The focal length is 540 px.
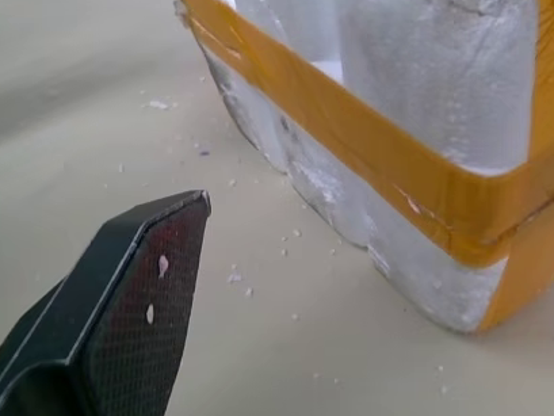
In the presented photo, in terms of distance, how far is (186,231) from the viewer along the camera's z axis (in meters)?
0.093

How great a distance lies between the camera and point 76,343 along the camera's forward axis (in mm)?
61

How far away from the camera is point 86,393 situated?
0.062 meters

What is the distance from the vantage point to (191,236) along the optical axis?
96 mm

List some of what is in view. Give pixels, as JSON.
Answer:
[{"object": "taped box", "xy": [432, 35]}]

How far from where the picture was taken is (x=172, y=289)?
8.6 cm

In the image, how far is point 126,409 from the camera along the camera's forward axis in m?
0.070

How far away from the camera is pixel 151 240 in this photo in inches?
3.11

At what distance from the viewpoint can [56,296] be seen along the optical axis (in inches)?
2.69
